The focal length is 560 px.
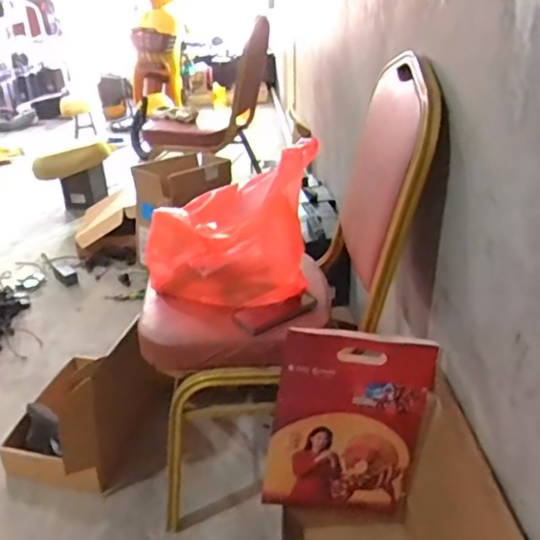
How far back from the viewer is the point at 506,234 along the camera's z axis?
735 mm

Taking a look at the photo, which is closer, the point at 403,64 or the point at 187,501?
the point at 403,64

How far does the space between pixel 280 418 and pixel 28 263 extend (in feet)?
5.411

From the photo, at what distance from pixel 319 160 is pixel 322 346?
1.622 m

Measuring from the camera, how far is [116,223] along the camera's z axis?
91.84 inches

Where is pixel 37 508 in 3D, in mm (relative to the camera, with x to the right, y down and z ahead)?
(-534, 544, 1309)

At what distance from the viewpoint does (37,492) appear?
52.84 inches

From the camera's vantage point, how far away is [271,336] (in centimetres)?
103.6

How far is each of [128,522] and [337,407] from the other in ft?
1.809

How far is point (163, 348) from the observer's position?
3.460 ft

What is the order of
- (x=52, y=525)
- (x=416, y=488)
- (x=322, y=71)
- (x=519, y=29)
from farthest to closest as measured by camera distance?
1. (x=322, y=71)
2. (x=52, y=525)
3. (x=416, y=488)
4. (x=519, y=29)

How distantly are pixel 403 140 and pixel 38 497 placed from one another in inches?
44.76

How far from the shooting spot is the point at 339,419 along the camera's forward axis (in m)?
1.102

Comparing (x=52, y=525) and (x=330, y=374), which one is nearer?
(x=330, y=374)

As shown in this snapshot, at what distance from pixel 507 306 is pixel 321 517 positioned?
0.665 metres

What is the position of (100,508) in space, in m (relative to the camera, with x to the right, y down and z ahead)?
(-0.384, 0.538, 1.303)

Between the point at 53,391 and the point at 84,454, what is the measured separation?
379mm

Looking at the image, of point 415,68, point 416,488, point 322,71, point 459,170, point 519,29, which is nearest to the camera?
point 519,29

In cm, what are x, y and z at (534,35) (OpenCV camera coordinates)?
(29.8, -26.5, 63.4)

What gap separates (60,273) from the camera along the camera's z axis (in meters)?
2.284

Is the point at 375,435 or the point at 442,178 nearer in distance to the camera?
the point at 442,178

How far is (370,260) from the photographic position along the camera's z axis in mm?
1104

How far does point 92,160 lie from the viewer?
2.790 m
